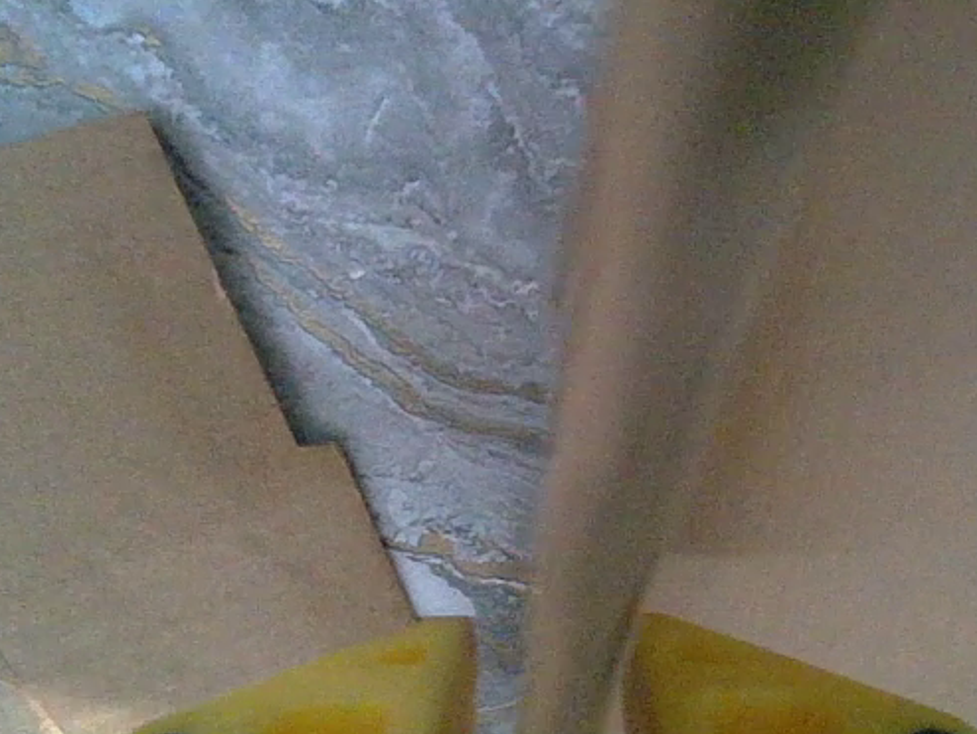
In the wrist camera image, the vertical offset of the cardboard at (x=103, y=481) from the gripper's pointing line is 0.9 centimetres up.
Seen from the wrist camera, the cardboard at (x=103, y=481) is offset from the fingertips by 6.3 centimetres left.
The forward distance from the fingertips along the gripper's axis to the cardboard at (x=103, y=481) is 2.3 centimetres.
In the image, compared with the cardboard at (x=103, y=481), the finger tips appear lower.
